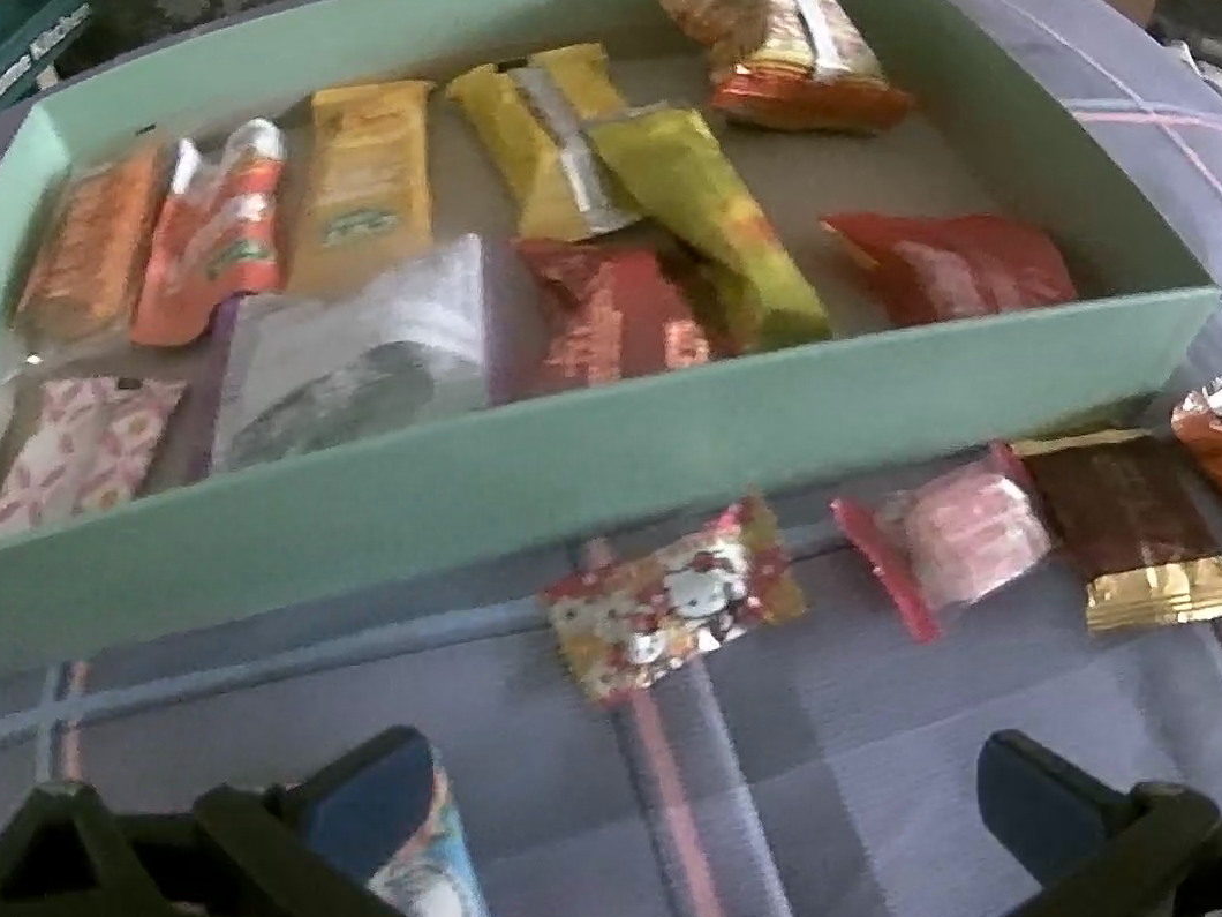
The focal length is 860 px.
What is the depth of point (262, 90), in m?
0.291
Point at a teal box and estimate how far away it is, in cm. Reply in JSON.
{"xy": [461, 491], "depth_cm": 18.3}
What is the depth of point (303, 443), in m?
0.203
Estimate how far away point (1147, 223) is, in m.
0.223
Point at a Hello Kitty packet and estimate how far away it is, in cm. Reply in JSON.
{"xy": [674, 595], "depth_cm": 19.9}
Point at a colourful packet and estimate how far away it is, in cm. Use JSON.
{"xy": [444, 877], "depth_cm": 16.3}
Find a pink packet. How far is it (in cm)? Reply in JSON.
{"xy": [956, 533], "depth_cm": 20.9}
